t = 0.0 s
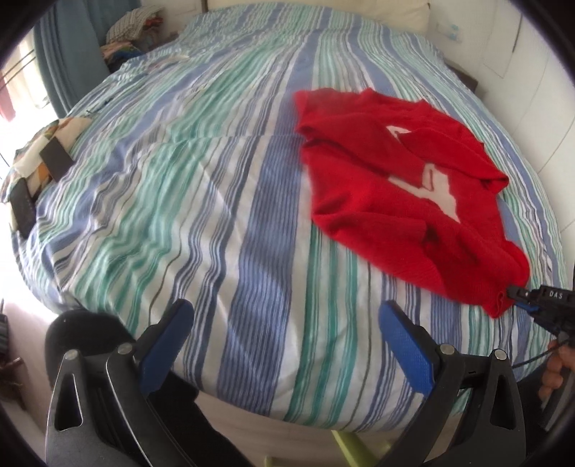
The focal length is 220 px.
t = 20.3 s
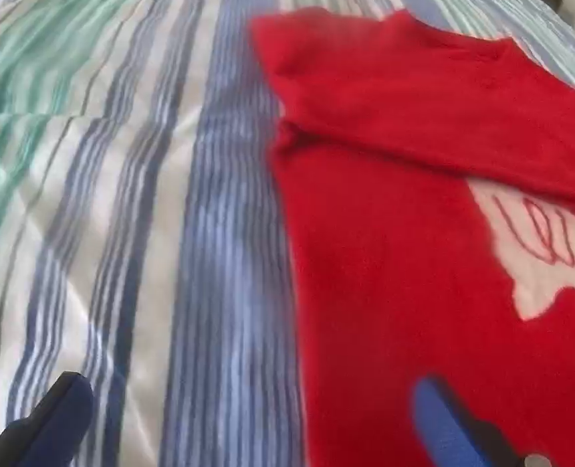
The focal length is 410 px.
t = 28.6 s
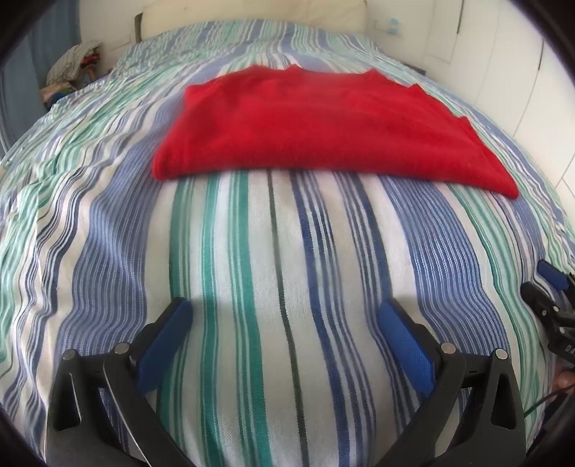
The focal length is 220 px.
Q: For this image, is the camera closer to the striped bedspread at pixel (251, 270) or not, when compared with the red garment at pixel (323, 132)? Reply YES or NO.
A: YES
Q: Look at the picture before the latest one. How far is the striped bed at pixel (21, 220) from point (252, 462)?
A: ~5.7 in
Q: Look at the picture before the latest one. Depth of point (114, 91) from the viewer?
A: ~8.9 in
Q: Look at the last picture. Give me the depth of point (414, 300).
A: ~3.5 in
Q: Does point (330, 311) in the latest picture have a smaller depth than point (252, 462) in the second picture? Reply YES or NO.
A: YES
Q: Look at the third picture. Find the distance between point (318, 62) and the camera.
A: ~13.7 in
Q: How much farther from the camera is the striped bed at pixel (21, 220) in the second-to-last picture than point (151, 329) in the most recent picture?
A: 3.6 in
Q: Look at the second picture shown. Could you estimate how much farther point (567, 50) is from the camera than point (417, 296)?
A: ~13.2 in
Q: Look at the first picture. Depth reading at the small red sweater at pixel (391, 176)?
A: ~10.2 in
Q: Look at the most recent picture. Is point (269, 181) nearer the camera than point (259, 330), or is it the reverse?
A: Point (259, 330)
